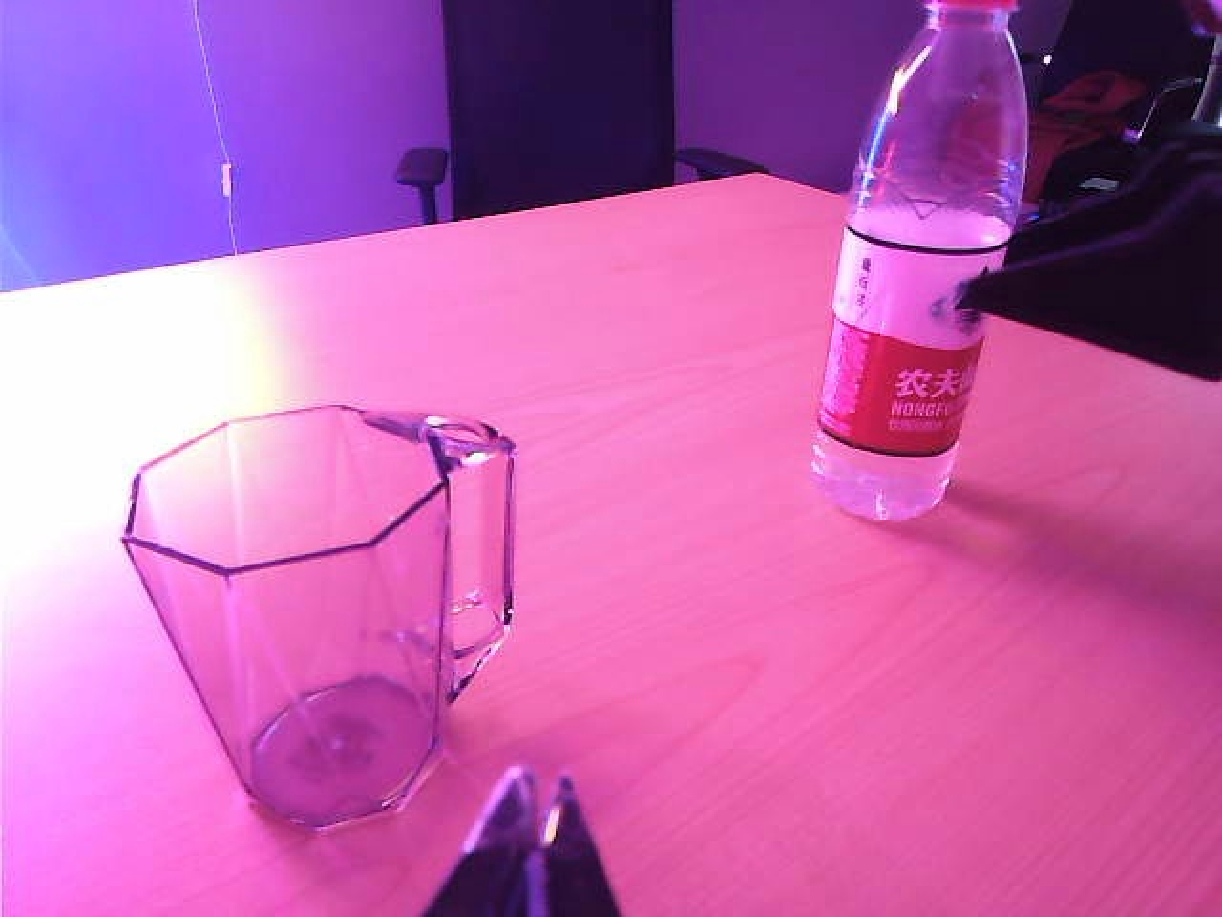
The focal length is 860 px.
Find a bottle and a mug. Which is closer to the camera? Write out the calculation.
Bottle: at (917, 287), depth ≈ 33.5 cm
Mug: at (316, 595), depth ≈ 20.5 cm
Comparison: 20.5 < 33.5
Closer to the camera: mug
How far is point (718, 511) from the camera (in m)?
0.405
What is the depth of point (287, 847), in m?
0.251
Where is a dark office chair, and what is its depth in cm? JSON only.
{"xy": [556, 98], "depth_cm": 172.3}
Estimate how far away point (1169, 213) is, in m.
0.289
